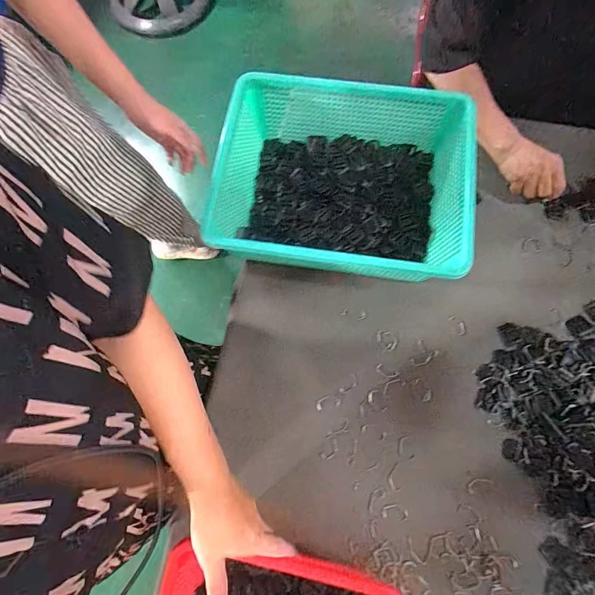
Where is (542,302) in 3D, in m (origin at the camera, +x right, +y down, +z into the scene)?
(0.412, 0.008, 0.573)

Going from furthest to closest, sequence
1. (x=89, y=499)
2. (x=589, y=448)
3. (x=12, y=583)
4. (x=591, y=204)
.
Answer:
(x=591, y=204)
(x=589, y=448)
(x=89, y=499)
(x=12, y=583)

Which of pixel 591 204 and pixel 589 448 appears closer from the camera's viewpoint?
pixel 589 448

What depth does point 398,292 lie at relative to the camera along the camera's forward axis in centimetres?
57.7

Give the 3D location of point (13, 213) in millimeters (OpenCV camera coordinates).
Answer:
(-144, -43, 178)

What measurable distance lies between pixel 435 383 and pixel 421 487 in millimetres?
154

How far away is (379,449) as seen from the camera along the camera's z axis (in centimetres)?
51.5

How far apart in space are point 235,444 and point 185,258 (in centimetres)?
91.9

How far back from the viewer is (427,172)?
630 millimetres

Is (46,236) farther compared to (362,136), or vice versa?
(362,136)

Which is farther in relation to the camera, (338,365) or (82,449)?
(338,365)

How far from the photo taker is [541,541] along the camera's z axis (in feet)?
1.551

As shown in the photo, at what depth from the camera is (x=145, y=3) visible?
1.642 metres

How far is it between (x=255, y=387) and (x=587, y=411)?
497mm

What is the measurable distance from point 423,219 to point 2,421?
0.589 m

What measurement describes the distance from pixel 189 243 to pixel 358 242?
56.6cm

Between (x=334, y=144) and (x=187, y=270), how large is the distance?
822 millimetres

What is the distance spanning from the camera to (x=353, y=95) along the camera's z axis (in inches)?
22.61

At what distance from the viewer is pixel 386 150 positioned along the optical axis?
25.26 inches

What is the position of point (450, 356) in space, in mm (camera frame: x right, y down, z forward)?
(247, 95, 548)

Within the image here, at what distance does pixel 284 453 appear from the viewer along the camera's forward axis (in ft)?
1.670

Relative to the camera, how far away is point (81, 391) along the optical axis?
0.211 metres

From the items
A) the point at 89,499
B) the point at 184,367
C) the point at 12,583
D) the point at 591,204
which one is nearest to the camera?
the point at 12,583
